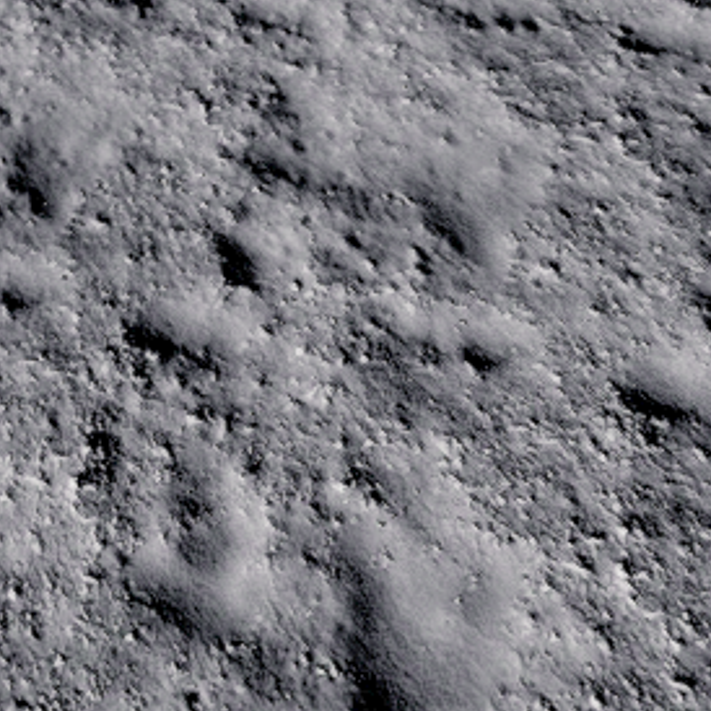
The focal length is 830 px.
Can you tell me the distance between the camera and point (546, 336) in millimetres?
6986

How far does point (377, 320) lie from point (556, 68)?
3.52 meters

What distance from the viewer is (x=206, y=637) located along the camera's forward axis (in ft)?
19.3

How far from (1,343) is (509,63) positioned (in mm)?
5709

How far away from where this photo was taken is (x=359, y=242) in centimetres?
750

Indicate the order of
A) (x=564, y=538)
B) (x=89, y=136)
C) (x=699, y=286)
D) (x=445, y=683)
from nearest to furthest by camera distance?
(x=445, y=683)
(x=564, y=538)
(x=699, y=286)
(x=89, y=136)

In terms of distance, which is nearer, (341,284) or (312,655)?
(312,655)

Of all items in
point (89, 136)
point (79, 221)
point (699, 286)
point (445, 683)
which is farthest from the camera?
point (89, 136)

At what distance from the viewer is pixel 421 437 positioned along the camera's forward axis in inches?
259

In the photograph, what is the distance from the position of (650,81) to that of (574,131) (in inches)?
40.8

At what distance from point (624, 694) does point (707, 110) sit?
5464 millimetres

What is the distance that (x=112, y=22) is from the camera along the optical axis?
29.8ft

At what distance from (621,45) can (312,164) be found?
351cm

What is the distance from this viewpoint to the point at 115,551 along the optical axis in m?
6.18

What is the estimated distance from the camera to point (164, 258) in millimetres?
7472

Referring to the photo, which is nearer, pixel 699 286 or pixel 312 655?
pixel 312 655

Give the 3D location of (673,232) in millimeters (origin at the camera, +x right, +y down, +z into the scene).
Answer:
(2773, -1112, 7460)

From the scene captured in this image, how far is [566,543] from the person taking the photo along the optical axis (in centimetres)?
616

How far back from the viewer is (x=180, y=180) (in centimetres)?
792

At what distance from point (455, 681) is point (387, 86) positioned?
565cm

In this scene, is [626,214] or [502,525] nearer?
[502,525]

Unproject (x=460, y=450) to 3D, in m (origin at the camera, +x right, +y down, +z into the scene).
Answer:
(0.79, 0.71, 6.51)

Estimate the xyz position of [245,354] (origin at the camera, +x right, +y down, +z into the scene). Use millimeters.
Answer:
(-953, -31, 6970)
